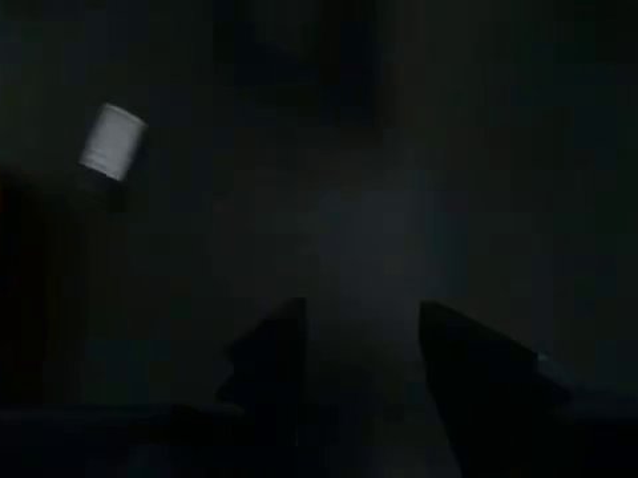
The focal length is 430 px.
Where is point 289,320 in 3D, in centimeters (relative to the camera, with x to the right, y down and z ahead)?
(-0.6, 1.7, 9.1)

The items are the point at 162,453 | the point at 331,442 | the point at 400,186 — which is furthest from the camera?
the point at 400,186

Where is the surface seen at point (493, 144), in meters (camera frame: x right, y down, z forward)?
(0.082, -0.045, 0.201)

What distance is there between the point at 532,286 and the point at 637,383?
56mm

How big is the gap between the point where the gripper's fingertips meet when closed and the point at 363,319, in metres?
0.07

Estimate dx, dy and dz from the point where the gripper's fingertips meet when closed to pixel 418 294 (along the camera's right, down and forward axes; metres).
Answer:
(0.031, 0.003, 0.073)

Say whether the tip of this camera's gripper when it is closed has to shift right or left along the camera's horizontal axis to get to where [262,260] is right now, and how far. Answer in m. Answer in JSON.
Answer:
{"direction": "left", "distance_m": 0.035}

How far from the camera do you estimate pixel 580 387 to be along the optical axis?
0.204 feet

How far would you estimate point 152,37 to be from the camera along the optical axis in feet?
0.70

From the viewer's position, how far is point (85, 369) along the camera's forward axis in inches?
6.82

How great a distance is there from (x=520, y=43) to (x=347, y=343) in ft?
0.57

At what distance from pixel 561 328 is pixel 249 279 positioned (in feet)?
0.44

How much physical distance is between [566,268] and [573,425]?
0.512ft

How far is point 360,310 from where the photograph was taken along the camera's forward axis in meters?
0.18

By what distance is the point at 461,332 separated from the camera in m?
0.08

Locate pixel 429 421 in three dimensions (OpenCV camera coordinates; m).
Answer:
(0.044, 0.073, 0.169)

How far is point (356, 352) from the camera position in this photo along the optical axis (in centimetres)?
17.6

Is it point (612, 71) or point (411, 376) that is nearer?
point (411, 376)

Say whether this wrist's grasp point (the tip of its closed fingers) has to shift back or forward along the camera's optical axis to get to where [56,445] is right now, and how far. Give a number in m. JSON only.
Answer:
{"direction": "back", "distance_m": 0.075}

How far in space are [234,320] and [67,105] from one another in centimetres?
13.1

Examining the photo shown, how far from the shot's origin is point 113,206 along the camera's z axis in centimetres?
19.1

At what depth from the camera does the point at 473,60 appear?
21.3 cm

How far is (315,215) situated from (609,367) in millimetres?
138

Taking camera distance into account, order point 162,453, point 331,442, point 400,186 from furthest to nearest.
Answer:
point 400,186
point 331,442
point 162,453

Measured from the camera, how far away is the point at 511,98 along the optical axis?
20.8 centimetres

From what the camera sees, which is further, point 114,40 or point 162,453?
point 114,40
